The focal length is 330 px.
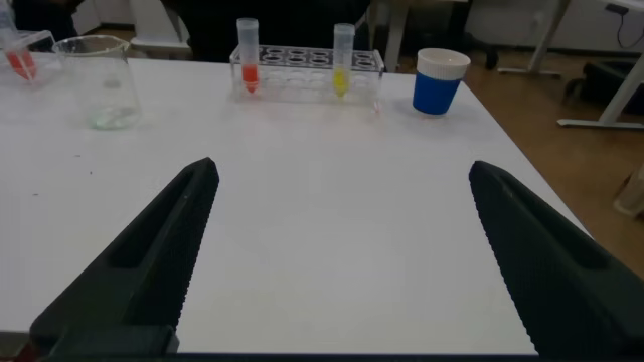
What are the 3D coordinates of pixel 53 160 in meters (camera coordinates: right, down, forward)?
(-0.326, -0.030, 0.397)

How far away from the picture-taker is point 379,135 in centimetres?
48.7

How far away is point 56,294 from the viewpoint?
0.263 m

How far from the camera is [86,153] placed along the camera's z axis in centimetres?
41.1

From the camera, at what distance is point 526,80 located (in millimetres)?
2690

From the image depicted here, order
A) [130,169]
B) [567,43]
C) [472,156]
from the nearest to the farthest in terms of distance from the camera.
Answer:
[130,169] < [472,156] < [567,43]

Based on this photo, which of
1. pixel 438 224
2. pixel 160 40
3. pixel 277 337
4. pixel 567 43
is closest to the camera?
pixel 277 337

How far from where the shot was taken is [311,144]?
457 mm

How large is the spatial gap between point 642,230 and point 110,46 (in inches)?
77.24

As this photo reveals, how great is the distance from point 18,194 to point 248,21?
0.361 m

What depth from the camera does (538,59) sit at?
2.715 m

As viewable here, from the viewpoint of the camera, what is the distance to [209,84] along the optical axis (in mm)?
591

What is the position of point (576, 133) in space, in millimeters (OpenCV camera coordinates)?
(1618, -324, 2039)

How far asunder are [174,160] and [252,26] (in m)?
0.230

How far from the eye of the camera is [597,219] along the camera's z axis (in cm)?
142.8

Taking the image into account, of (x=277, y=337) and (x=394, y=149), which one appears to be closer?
(x=277, y=337)

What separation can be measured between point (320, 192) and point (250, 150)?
124mm

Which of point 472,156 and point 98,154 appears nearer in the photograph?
point 98,154

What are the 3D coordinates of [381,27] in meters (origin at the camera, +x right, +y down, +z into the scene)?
(0.551, -1.387, 2.875)

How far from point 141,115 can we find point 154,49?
191.7cm

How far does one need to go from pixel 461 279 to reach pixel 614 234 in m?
1.544

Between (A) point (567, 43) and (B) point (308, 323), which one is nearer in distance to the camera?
(B) point (308, 323)

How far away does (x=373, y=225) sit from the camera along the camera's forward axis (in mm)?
342
